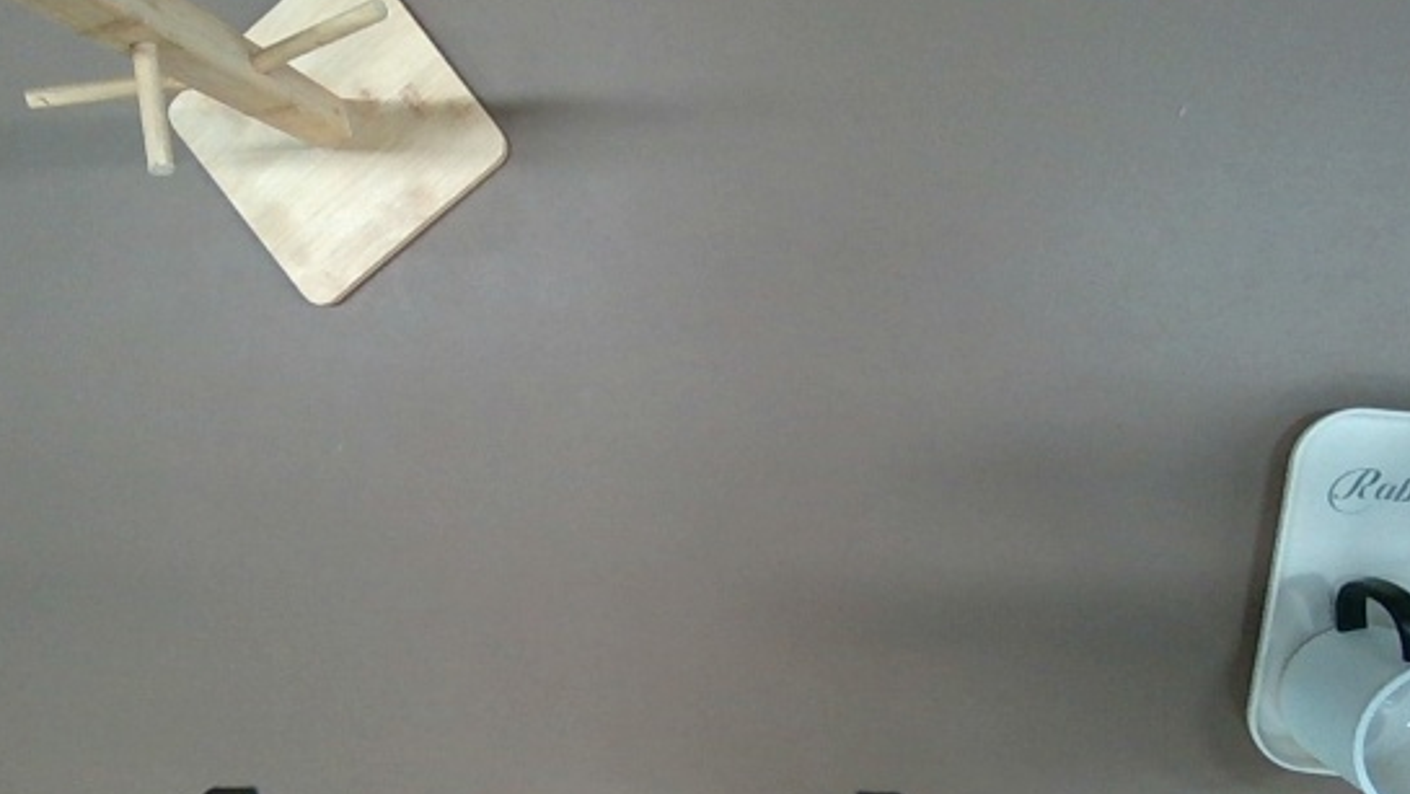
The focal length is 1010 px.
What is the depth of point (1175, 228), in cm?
58.2
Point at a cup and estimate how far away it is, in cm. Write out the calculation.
Position in the image: (1362, 684)
Opposite edges: (1358, 583), (1358, 784)
Span in pixels = 784 - 583 = 201 px
Actual span ≈ 11.4 cm
Distance = focal length × actual span / span in pixels = 1010 × 11.4 / 201 = 57.3 cm
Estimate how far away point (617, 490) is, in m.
0.634
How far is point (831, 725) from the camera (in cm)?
63.7
